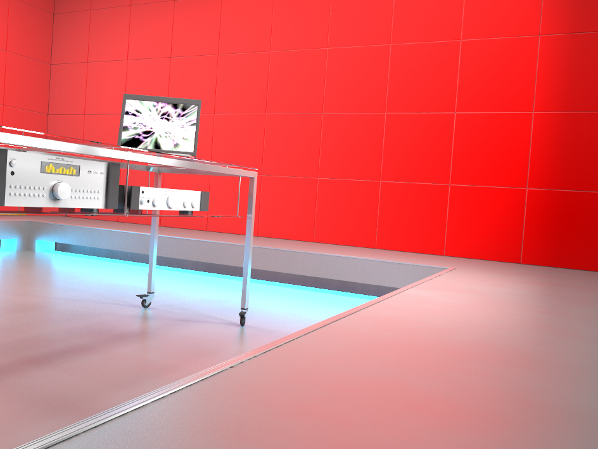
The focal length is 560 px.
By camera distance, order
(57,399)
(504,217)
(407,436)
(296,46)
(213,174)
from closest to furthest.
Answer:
(407,436) < (57,399) < (213,174) < (504,217) < (296,46)

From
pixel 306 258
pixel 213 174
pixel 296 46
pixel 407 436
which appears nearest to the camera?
pixel 407 436

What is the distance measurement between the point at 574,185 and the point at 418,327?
260cm

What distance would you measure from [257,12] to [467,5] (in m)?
1.67

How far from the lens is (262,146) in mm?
4556

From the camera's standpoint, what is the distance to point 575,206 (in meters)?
3.59

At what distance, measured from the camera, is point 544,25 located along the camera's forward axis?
3660mm

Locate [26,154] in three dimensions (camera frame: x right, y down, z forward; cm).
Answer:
(-71, -18, 145)

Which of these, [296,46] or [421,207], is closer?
[421,207]

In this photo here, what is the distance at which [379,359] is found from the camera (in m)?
1.15

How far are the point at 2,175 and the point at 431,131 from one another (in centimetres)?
313

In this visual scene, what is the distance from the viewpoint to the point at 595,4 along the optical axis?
3536 mm

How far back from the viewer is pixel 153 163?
1.84 m

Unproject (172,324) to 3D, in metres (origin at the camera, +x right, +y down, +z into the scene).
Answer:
(-0.54, 0.43, 2.39)

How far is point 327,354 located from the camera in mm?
1162

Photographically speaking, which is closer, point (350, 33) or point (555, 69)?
point (555, 69)

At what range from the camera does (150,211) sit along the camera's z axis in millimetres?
2182

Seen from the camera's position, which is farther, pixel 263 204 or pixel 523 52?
pixel 263 204

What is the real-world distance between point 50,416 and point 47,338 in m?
0.75

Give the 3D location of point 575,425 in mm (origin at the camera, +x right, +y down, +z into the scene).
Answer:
(419, 305, 861)

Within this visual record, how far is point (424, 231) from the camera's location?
158 inches

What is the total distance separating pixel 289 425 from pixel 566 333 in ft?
3.54

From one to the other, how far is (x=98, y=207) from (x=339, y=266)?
196 centimetres
